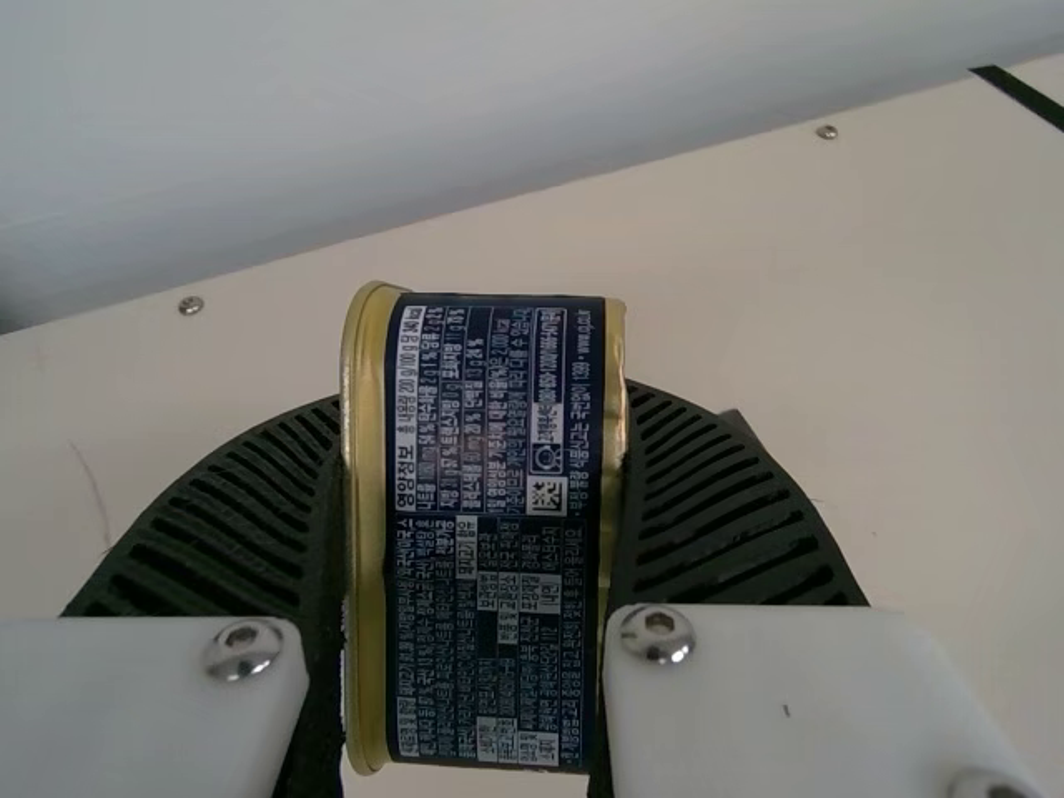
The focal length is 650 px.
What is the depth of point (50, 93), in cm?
32.0
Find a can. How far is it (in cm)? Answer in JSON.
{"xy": [486, 403], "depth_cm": 10.6}
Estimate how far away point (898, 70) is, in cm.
52.7
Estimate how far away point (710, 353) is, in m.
0.35
